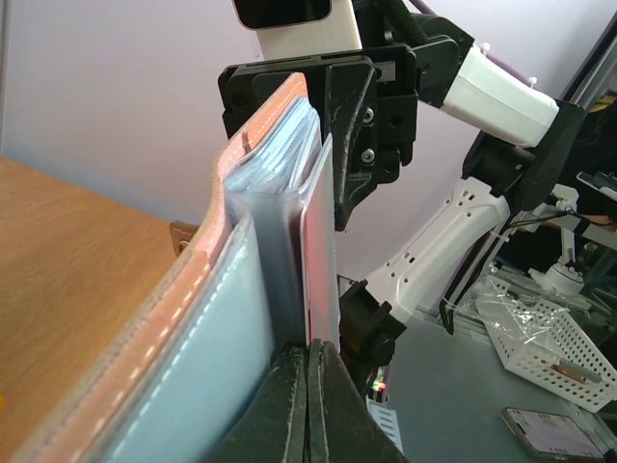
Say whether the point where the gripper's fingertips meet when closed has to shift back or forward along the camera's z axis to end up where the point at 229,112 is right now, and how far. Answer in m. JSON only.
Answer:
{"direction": "forward", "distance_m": 0.099}

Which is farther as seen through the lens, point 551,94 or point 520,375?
point 520,375

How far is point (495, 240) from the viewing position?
2.436 ft

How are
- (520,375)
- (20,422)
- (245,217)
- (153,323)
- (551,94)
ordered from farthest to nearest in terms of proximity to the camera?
(520,375), (551,94), (20,422), (245,217), (153,323)

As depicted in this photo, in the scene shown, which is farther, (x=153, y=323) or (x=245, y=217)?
(x=245, y=217)

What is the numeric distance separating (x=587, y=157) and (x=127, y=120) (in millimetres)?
829

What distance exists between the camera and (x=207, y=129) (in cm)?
72.3

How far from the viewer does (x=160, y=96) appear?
0.71 m

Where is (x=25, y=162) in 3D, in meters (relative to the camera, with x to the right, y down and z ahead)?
(-0.578, -0.137, 0.772)

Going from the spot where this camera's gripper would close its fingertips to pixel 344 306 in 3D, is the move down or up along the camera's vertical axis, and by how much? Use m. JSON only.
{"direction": "down", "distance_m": 0.065}

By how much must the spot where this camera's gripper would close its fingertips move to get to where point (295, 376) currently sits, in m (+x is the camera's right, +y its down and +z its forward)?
(-0.003, -0.004, -0.020)

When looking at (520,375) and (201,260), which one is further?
(520,375)

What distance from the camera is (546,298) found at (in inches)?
35.25

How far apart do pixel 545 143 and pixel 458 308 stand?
49.3 centimetres

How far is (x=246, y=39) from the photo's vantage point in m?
0.66

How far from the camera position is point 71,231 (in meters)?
0.61

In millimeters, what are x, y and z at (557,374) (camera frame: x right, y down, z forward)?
(470, 272, 695)

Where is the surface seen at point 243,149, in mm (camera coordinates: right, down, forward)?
(-14, -18, 85)

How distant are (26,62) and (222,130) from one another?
1.261ft

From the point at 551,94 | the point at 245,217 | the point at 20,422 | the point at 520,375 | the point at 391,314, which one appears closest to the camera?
the point at 245,217

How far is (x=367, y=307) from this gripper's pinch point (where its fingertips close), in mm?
388

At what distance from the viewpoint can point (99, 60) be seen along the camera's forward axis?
2.268 feet

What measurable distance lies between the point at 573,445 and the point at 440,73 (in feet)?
2.08

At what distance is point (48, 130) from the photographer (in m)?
0.74

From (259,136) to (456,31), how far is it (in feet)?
0.82

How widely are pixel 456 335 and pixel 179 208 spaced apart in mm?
635

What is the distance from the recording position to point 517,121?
1.218ft
